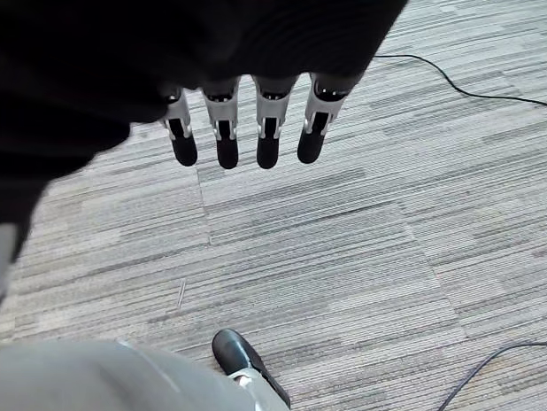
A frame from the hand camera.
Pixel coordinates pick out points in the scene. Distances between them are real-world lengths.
The estimated distance from the spot at pixel column 292, row 174 to the spot at pixel column 43, row 259 is 25.3 inches.
Between the spot at pixel column 350, row 260 and the spot at pixel column 397, row 97, the object deeper in the scene is the spot at pixel column 397, row 97.
Between the spot at pixel column 2, row 254 and the spot at pixel column 427, row 125, the one closer to the camera is the spot at pixel column 2, row 254.
The distance between the lens and the spot at pixel column 338, row 149 is 31.1 inches.
